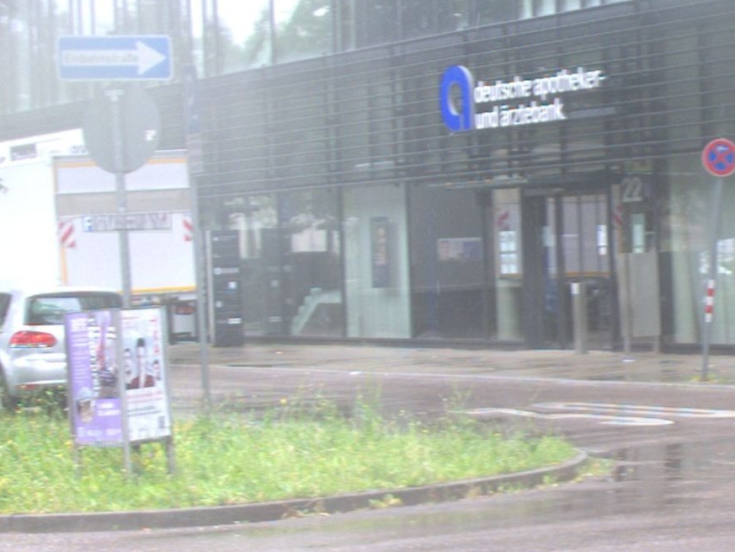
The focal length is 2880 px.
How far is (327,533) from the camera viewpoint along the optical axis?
722 inches

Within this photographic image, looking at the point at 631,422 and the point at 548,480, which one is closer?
the point at 548,480

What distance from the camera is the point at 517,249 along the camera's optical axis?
5114 cm

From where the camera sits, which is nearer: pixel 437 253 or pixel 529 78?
pixel 529 78

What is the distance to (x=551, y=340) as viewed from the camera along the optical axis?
44353 millimetres

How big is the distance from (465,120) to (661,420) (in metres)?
20.7

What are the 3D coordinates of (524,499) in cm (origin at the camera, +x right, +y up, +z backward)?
(106, -149, -1941)

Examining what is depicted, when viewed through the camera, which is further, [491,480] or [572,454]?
[572,454]

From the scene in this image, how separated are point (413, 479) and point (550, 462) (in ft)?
6.30

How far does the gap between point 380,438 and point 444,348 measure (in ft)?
81.8

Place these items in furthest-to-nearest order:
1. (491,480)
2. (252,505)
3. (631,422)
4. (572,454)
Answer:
(631,422) > (572,454) > (491,480) > (252,505)

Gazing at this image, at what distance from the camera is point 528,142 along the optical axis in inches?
1733

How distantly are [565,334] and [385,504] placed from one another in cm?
2609

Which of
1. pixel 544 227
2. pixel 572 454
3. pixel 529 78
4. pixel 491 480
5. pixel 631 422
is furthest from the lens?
pixel 544 227

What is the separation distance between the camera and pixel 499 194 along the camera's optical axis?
157 feet

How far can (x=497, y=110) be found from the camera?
4432cm

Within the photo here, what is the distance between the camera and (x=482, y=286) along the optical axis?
52666mm

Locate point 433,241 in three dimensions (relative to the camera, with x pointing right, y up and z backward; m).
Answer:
(1.24, 0.66, -54.64)

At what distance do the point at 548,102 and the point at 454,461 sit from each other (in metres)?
23.1

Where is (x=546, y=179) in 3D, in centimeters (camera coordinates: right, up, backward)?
(273, 147, -4386)

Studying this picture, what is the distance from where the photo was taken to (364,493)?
18568 millimetres

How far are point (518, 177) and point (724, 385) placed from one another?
1900 centimetres

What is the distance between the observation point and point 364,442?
20.8 metres
